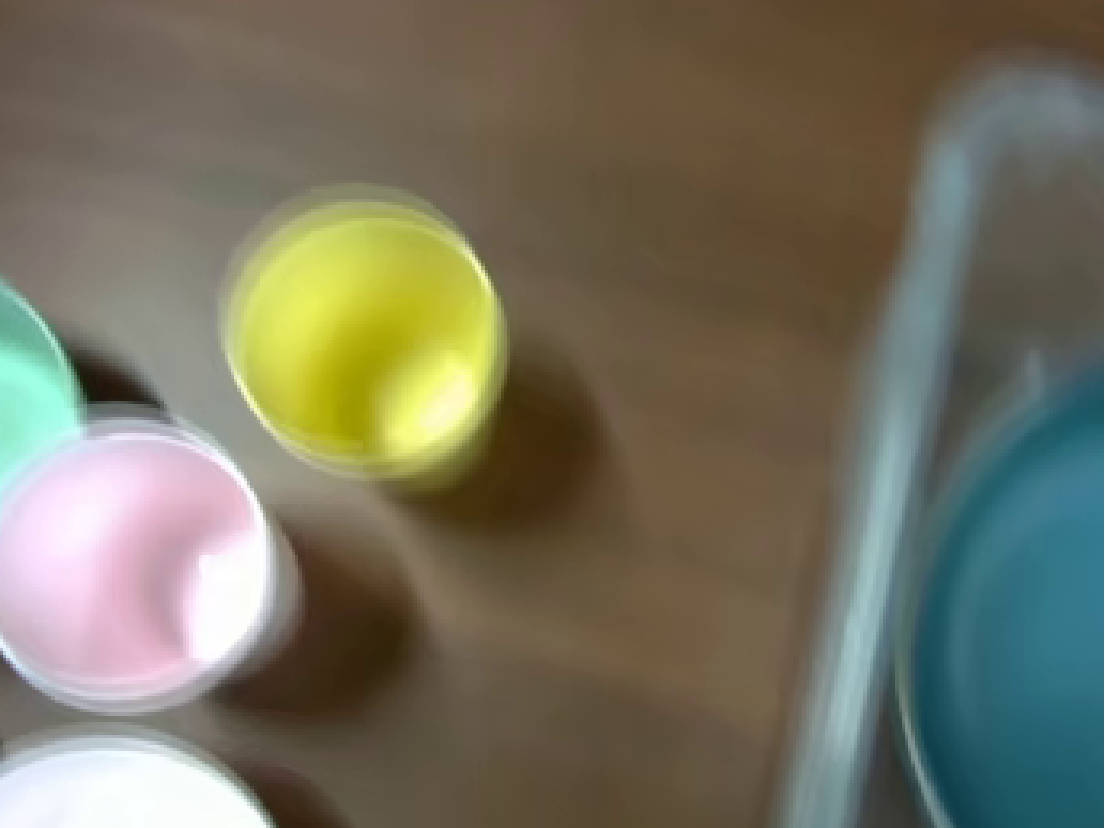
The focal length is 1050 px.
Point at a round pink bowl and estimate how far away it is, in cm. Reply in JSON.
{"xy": [133, 585], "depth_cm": 34.9}
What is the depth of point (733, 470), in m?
0.388
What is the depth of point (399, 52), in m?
0.402
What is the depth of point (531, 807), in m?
0.361
